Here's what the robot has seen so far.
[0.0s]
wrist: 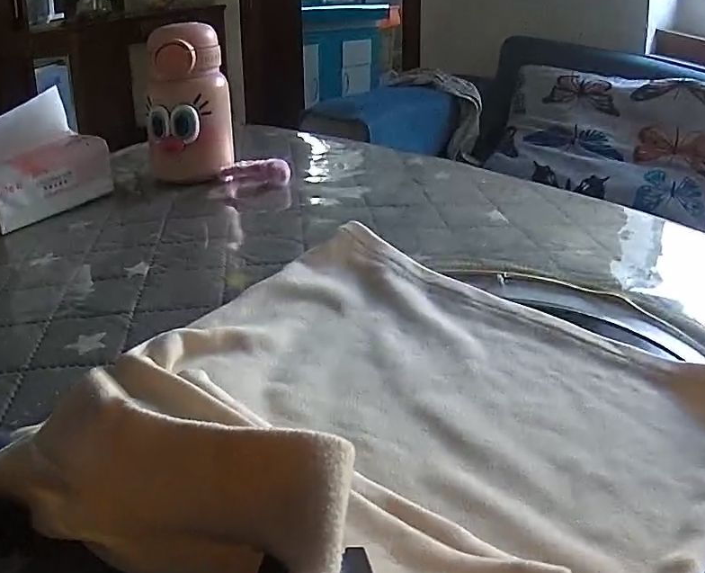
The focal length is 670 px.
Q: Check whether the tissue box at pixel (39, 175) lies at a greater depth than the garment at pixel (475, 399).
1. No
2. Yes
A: 2
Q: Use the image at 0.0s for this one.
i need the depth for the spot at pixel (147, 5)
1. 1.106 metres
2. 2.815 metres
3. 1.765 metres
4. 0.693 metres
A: 2
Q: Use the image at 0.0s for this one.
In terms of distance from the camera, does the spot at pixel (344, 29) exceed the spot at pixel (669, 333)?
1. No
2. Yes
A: 2
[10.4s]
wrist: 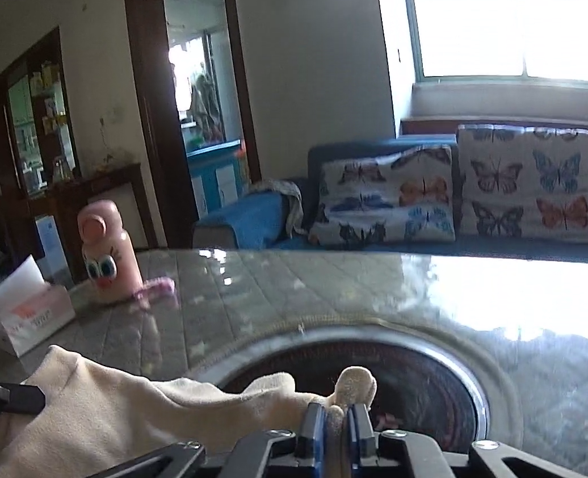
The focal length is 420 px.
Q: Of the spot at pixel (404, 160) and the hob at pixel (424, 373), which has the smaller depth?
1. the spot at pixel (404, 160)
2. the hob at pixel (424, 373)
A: 2
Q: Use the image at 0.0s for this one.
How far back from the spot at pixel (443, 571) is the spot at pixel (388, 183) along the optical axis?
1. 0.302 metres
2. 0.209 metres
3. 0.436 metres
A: 3
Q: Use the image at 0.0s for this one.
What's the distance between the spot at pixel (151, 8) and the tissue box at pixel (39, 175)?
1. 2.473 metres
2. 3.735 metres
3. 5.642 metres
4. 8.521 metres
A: 1
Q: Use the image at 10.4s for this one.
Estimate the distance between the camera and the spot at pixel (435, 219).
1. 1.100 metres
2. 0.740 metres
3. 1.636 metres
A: 3
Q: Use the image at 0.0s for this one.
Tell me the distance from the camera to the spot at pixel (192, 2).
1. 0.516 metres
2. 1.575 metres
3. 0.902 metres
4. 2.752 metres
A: 4
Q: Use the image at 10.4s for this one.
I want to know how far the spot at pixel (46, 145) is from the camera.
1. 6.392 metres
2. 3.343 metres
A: 2
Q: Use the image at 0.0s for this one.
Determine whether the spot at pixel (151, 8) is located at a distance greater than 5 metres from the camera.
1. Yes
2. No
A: 2
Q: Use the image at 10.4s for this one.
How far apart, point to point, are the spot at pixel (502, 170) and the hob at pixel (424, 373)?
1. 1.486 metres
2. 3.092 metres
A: 1
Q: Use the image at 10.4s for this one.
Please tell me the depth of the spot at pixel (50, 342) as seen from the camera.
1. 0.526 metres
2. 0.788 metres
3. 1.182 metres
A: 1
